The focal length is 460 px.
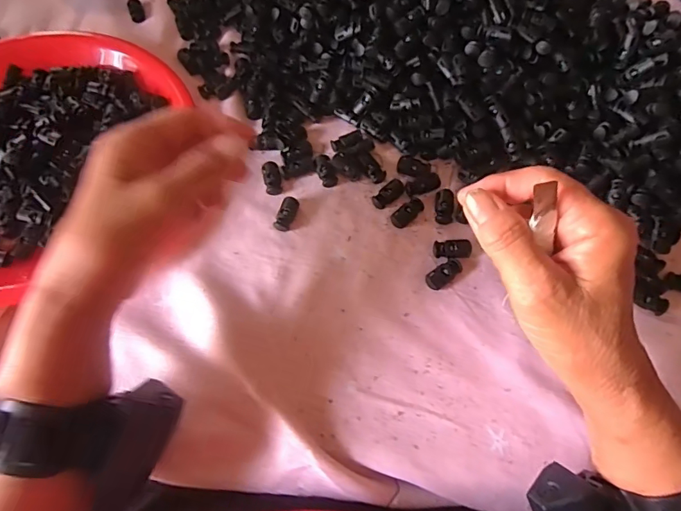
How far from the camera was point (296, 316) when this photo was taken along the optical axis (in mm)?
338

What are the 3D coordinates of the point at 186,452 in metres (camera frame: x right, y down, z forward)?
(-0.105, 0.133, 0.315)

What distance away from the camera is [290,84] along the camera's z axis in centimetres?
40.9

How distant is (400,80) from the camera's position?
0.39 m

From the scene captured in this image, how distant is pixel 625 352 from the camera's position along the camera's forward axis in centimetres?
23.0

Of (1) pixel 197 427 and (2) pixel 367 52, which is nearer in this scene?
(1) pixel 197 427

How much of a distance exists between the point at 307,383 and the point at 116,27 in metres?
0.40

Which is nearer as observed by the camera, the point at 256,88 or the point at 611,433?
the point at 611,433

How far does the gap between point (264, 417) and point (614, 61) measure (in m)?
0.40

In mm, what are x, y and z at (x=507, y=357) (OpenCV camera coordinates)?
(115, 71, 323)

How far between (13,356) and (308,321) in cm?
17.6

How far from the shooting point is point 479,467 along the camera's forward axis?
29.7 centimetres

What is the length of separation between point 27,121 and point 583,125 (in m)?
0.45

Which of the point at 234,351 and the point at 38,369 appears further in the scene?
the point at 234,351

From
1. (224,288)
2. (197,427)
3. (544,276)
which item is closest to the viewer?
(544,276)

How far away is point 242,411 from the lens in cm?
30.7

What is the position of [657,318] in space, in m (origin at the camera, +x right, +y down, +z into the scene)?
(0.221, 0.044, 0.329)

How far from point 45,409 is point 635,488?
1.012 feet

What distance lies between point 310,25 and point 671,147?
1.003 feet

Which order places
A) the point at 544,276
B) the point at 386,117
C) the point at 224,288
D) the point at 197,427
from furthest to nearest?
the point at 386,117 → the point at 224,288 → the point at 197,427 → the point at 544,276

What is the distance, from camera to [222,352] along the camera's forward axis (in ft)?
1.04

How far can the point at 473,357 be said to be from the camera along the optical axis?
325 mm

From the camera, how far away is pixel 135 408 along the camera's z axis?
0.26 meters
